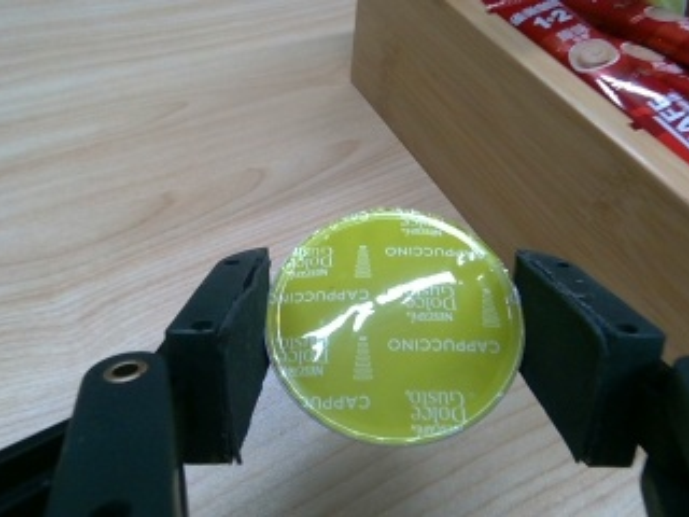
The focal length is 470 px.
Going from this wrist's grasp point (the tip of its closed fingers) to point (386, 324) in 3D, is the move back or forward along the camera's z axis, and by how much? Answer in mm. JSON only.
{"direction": "back", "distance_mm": 30}

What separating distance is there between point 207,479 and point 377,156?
0.16m

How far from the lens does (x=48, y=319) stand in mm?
167

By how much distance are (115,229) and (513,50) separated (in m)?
0.17

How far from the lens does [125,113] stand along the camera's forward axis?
23.5cm

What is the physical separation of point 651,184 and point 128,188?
0.643 feet

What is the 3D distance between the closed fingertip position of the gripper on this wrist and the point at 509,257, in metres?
0.10

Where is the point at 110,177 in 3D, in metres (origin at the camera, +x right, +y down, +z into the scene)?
(-0.105, -0.036, 0.209)

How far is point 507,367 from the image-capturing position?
8.2 cm

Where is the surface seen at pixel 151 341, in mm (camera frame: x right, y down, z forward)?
(-68, 29, 165)

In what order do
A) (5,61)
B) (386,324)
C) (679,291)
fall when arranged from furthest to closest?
(5,61) → (679,291) → (386,324)

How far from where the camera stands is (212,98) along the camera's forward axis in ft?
0.81

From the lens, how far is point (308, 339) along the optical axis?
83 millimetres

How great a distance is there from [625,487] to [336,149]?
17.8 centimetres

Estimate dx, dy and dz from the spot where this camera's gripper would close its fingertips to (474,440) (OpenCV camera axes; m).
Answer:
(0.033, 0.052, 0.040)

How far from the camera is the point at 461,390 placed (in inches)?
3.10

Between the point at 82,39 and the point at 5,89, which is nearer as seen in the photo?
the point at 5,89

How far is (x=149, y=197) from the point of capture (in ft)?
0.67

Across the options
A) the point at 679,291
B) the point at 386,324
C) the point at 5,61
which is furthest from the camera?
the point at 5,61

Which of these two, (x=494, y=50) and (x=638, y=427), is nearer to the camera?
(x=638, y=427)

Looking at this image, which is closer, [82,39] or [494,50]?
[494,50]

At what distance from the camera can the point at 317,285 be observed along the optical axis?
0.09 metres

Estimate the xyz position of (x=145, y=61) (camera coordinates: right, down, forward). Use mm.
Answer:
(-112, -111, 262)

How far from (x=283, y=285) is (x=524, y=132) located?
0.369ft

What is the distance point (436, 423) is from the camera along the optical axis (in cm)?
7.6

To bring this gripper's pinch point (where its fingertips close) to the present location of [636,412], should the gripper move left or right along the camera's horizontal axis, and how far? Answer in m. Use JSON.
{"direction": "right", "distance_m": 0.031}
